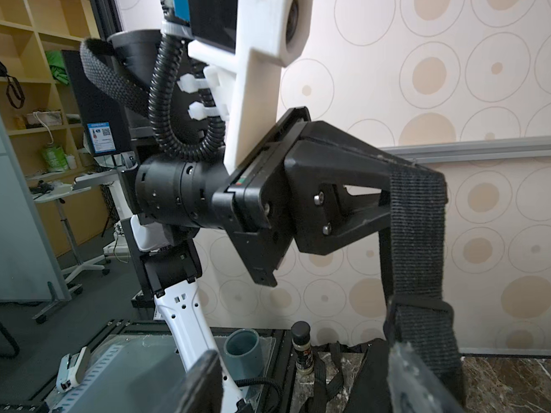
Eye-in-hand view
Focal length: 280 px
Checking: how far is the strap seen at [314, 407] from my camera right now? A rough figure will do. approximately 7 centimetres
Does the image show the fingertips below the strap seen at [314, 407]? no
